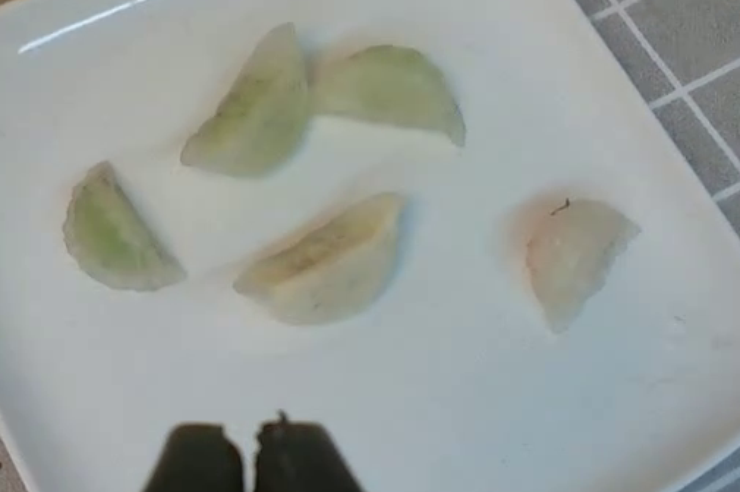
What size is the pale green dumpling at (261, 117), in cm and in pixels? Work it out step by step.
Actual size ≈ 4.6 cm
Endpoints: (222, 173), (304, 58)
Size in the image = sqrt((304 - 222)^2 + (173 - 58)^2) = 141 px
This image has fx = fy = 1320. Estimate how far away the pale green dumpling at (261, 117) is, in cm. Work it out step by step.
Distance = focal length * actual size / size in the image = 1320 * 4.6 / 141 = 43.1 cm
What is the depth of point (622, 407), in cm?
41.7
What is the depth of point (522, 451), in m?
0.41
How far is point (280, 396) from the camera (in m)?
0.41
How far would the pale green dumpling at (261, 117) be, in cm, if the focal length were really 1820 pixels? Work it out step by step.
Distance = focal length * actual size / size in the image = 1820 * 4.6 / 141 = 59.4 cm
